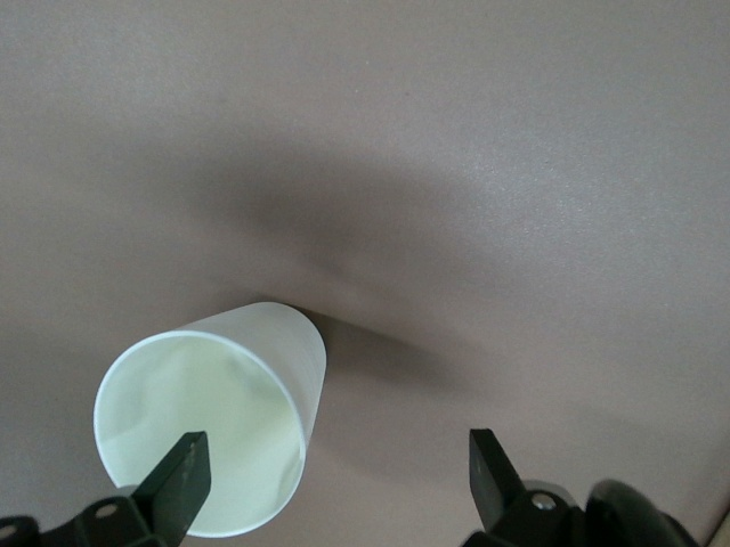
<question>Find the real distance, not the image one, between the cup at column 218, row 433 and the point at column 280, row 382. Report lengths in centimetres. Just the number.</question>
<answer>7.4</answer>
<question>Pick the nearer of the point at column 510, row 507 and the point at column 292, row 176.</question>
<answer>point at column 510, row 507</answer>
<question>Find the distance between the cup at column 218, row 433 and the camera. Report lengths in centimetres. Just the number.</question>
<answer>19.3</answer>
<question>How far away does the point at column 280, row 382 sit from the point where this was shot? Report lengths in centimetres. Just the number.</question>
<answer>14.1</answer>
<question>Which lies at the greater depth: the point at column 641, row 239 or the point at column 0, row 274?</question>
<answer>point at column 0, row 274</answer>
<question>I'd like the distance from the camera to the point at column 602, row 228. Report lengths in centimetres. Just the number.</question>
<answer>19.3</answer>
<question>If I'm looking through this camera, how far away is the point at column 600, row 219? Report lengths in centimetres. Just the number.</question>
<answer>19.3</answer>
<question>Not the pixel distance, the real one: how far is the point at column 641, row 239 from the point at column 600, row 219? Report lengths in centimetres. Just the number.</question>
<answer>2.0</answer>
